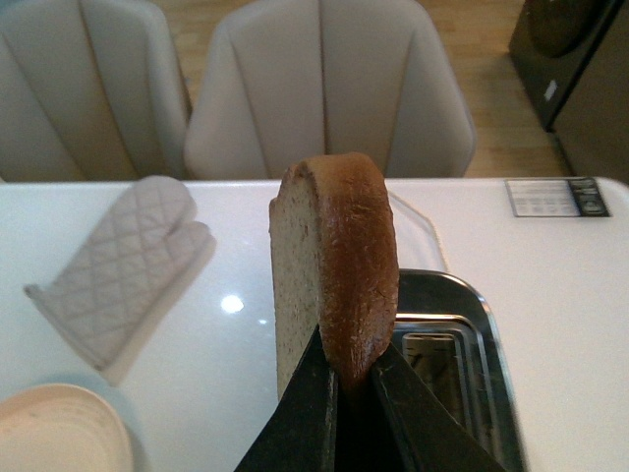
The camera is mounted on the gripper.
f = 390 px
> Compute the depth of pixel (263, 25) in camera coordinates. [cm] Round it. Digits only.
62
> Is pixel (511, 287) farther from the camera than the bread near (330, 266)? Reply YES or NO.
YES
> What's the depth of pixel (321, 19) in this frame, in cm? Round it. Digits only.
63
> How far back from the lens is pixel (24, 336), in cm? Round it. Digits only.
50
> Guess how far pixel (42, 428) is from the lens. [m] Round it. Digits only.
0.43
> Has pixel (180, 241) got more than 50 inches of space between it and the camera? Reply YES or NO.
NO
